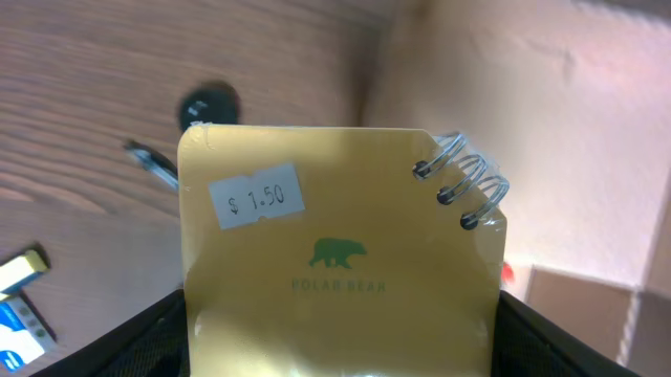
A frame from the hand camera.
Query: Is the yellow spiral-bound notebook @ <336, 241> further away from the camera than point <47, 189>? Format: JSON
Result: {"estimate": false}
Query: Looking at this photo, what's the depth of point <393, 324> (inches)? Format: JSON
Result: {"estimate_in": 3.3}
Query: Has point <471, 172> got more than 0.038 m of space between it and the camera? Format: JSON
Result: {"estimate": true}
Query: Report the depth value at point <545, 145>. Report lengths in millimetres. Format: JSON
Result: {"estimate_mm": 204}
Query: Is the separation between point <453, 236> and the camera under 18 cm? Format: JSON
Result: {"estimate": true}
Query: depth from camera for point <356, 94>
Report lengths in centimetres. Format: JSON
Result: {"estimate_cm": 29.8}
